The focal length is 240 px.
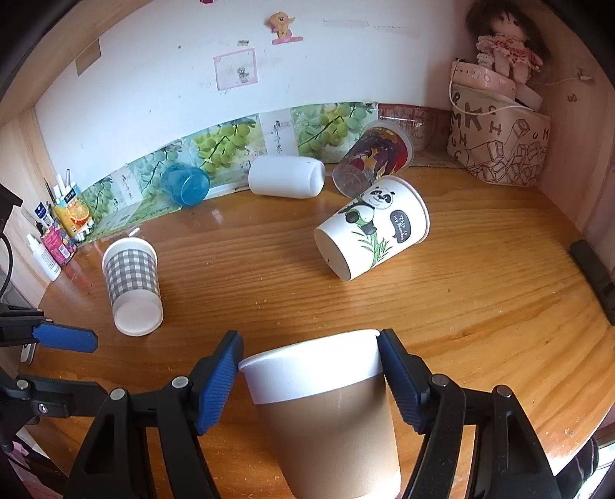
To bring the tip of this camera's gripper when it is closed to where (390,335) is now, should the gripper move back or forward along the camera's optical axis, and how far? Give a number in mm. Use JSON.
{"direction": "back", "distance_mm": 32}

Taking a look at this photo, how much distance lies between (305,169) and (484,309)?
24.8 cm

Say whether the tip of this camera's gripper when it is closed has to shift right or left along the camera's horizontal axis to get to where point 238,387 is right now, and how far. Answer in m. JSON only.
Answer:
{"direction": "left", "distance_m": 0.055}

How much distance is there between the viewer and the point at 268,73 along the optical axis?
290 mm

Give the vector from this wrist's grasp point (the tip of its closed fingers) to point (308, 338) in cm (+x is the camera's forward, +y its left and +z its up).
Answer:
(4.7, 0.3, -1.5)

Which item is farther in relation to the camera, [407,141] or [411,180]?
[411,180]

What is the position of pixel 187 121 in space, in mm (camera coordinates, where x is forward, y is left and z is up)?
(329, 228, 276)

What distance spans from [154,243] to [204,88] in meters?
0.281

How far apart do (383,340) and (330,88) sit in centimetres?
40.9

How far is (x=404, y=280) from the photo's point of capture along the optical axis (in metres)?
0.203

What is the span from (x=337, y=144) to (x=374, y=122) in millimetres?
116

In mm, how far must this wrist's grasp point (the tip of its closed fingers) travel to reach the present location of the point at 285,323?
63

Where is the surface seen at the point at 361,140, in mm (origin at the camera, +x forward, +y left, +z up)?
(276, -67, 173)

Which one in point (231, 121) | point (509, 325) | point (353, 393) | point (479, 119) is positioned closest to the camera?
point (353, 393)

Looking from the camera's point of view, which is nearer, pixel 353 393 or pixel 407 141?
pixel 353 393

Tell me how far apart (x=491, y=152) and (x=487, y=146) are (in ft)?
0.039

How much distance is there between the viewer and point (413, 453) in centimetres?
10.8

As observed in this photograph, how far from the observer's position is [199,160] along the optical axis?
0.393 meters

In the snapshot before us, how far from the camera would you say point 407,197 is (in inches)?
7.08

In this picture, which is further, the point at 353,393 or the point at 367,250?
the point at 367,250

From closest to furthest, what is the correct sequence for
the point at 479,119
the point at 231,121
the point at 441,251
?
the point at 441,251, the point at 479,119, the point at 231,121

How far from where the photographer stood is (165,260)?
26.5 centimetres

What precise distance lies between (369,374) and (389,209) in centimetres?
13.6

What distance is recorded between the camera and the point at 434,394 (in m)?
0.065

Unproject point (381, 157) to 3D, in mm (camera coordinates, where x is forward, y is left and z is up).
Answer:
(262, -88, 140)

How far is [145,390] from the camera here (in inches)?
5.98

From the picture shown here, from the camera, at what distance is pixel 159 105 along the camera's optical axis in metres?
0.292
